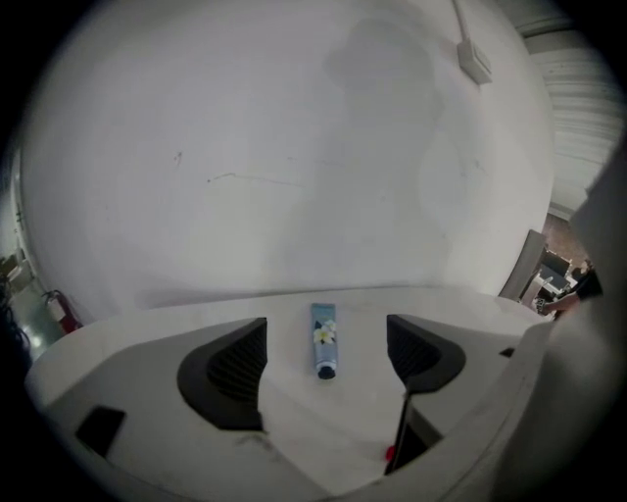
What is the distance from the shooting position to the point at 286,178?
18.1cm

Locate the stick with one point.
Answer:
[390,454]

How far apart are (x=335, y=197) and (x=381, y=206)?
0.252 feet

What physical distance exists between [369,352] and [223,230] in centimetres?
25.3

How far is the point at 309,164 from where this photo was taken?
0.585 feet

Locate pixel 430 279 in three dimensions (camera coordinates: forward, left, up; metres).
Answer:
(0.296, -0.267, -0.074)

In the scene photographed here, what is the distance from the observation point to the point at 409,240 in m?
0.249

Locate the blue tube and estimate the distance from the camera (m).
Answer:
[324,340], 0.152 m

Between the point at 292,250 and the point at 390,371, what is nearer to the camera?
the point at 390,371

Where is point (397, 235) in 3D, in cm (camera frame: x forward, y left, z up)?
(24.0, -14.0, 2.3)

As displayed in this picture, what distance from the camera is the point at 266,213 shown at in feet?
0.631

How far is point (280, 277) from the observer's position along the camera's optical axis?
23.0cm

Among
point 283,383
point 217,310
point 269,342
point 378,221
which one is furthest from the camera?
point 378,221

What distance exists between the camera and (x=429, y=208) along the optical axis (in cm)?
23.0

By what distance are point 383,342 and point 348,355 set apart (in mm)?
55

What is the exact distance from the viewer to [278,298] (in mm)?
220

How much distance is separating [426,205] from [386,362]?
0.260 meters

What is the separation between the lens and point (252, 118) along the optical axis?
14.2 cm

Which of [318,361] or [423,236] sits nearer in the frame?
[318,361]
